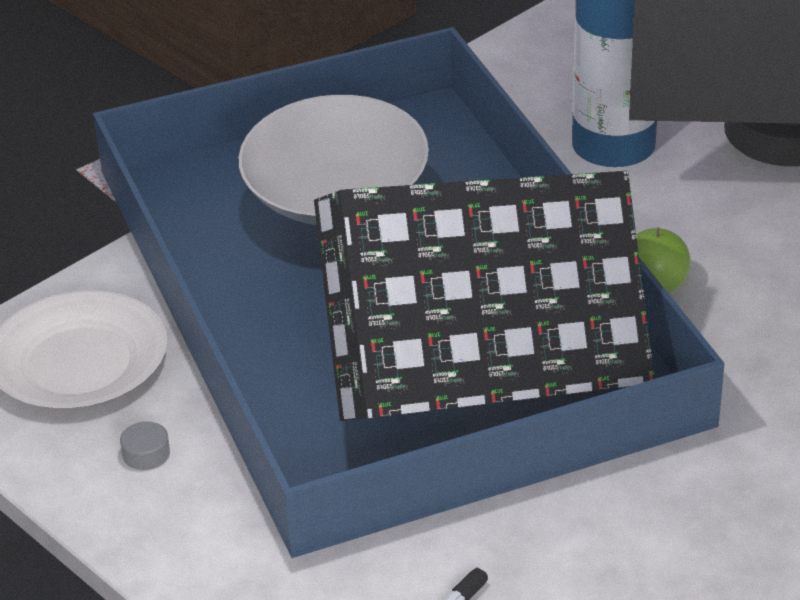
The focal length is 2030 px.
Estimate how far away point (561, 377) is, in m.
1.739
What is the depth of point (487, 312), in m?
1.714
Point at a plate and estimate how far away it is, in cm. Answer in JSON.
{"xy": [79, 348], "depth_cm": 189.5}
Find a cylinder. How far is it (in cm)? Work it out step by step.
Pixel: (145, 445)
Edge pixels: (121, 449), (168, 441)
Span in pixels = sqrt((168 - 121)**2 + (449 - 441)**2) = 48 px
Actual span ~ 4.1 cm
Depth = focal length * actual span / span in pixels = 2030 * 4.1 / 48 = 173.4 cm
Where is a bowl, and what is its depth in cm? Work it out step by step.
Pixel: (330, 151)
Edge pixels: (248, 186), (414, 119)
Span in pixels = sqrt((414 - 248)**2 + (186 - 119)**2) = 179 px
Actual span ~ 17.8 cm
Depth = focal length * actual span / span in pixels = 2030 * 17.8 / 179 = 201.9 cm
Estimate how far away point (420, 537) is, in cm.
169.8
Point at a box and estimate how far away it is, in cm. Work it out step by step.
Pixel: (482, 291)
Edge pixels: (326, 307), (640, 269)
Span in pixels = sqrt((640 - 326)**2 + (307 - 269)**2) = 316 px
Actual span ~ 28.7 cm
Depth = focal length * actual span / span in pixels = 2030 * 28.7 / 316 = 184.4 cm
